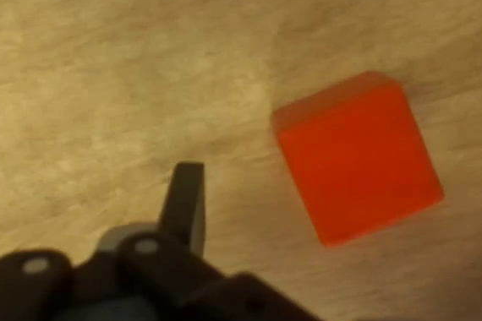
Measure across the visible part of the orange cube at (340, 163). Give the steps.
Real size ≈ 3.2 cm
Endpoints: (294, 182), (419, 131)
Apparent size = √((419 - 294)² + (182 - 131)²) = 135 px
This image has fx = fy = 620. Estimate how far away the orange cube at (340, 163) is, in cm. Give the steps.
Depth = focal length · real size / apparent size = 620 · 3.2 / 135 = 14.7 cm
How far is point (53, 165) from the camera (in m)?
0.176
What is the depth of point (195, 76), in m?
0.174
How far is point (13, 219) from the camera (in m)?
0.178
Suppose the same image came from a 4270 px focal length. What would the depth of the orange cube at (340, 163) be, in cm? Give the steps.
Depth = focal length · real size / apparent size = 4270 · 3.2 / 135 = 101.2 cm
